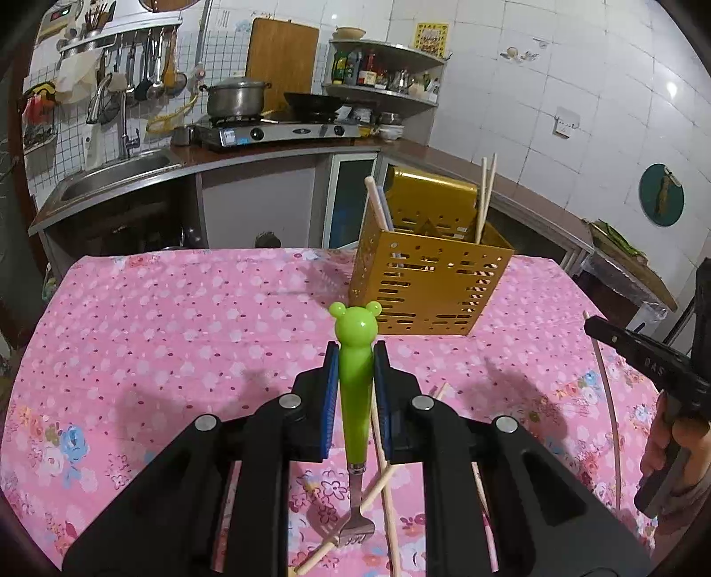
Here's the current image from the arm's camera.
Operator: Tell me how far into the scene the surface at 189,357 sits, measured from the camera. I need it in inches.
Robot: 9.1 inches
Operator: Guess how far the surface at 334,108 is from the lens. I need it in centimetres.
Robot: 115.9 centimetres
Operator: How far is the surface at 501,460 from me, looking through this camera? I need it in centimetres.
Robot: 5.3 centimetres
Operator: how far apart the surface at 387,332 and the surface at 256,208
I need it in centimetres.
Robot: 93.7 centimetres
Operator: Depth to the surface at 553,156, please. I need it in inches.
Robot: 44.6 inches
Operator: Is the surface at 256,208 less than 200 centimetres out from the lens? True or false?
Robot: True
